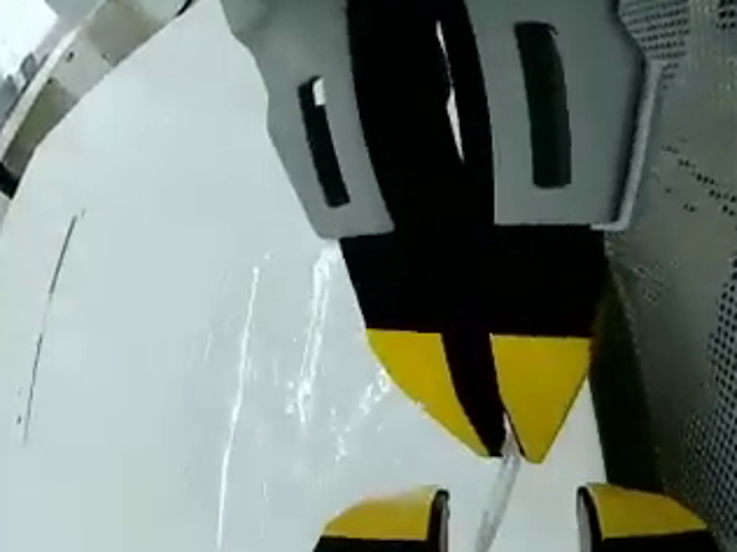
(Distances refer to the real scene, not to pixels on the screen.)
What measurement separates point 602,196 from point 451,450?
5.89 inches

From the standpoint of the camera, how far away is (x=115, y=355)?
0.37 metres

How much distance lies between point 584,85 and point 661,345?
140 mm

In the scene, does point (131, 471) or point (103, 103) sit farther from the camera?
point (103, 103)

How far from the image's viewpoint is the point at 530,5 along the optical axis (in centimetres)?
6.4

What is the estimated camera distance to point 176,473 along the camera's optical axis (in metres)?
0.28

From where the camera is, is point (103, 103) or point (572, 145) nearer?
point (572, 145)

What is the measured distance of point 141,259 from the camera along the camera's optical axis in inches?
16.16

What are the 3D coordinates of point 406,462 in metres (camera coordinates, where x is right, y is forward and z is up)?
(0.013, 0.203, -0.080)

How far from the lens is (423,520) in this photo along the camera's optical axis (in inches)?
3.56

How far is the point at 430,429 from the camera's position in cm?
20.4

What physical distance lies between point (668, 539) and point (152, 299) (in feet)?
1.25

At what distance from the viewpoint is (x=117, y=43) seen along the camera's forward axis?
2940mm

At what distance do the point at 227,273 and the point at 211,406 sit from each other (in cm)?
8.9

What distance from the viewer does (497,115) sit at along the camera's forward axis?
0.08 metres

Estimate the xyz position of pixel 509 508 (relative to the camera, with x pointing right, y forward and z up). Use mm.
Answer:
(50, 172, -91)

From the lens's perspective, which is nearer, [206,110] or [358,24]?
[358,24]

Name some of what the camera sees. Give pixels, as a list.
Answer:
- clear bag (250, 378)
